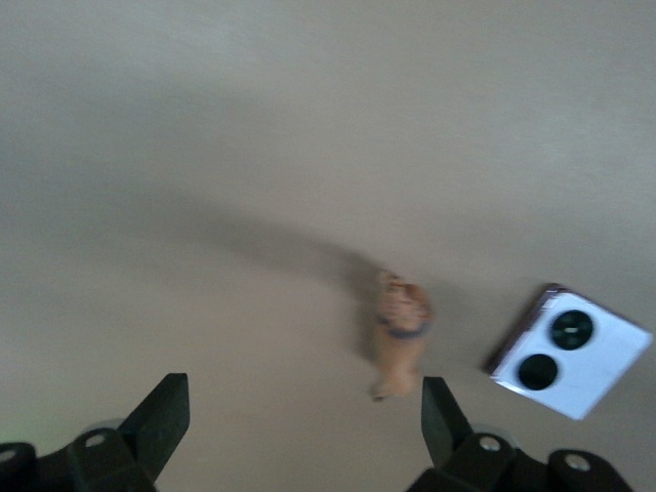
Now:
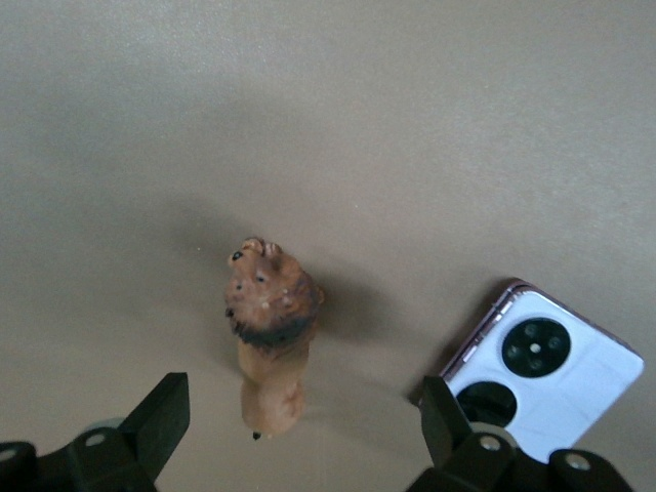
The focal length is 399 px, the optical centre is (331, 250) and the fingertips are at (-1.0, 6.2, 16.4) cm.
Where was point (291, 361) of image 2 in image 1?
[414, 344]
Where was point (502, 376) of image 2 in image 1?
[549, 350]
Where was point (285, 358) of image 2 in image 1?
[411, 343]
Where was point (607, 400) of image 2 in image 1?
[623, 362]
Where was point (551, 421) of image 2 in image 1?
[584, 378]
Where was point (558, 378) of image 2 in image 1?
[588, 349]
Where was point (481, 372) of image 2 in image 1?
[533, 348]
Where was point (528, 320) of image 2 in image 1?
[565, 312]
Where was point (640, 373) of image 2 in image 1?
[647, 343]
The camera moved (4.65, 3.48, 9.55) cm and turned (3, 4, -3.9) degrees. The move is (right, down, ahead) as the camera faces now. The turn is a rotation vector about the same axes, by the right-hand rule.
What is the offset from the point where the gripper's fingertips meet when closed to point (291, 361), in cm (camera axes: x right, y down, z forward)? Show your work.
In image 1: (414, 344)
Lens distortion: small
Without the rotation = (414, 344) rotated by (-3, -4, 3.9) degrees = (379, 370)
Disparity in x = 379 - 291 = 88 px
Pixels from centre = 379 - 331 = 48 px
Depth = (focal length · move right - pixels from centre · move ahead) / disparity = (399 · 4.65 - 48 · 9.55) / 88 = (1855.35 - 458.4) / 88 = 1396.95 / 88 = 15.9 cm
Right of the camera = (x - centre x) · depth / focal length = (291 - 331) · 15.9 / 399 = -1.6 cm
Down from the camera = (y - centre y) · depth / focal length = (361 - 250) · 15.9 / 399 = 4.4 cm
Offset = (right, down, depth) - fingertips = (-1.6, 4.4, 15.9) - (-1.0, 6.2, 16.4) = (-0.6, -1.8, -0.5) cm
Between the fingers? no
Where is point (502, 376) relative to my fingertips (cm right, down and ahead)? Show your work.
In image 1: (549, 350)
Lens distortion: small
Without the rotation = (549, 350) rotated by (-3, -4, 3.9) degrees = (509, 382)
Disparity in x = 509 - 502 = 7 px, too small to triangulate
Depth ≈ 19.5 cm
Right of the camera = (x - centre x) · depth / focal length = (502 - 331) · 19.5 / 399 = 8.4 cm
Down from the camera = (y - centre y) · depth / focal length = (376 - 250) · 19.5 / 399 = 6.2 cm
Offset = (right, down, depth) - fingertips = (8.4, 6.2, 19.5) - (-1.0, 6.2, 16.4) = (9.4, 0.0, 3.1) cm
Between the fingers? no
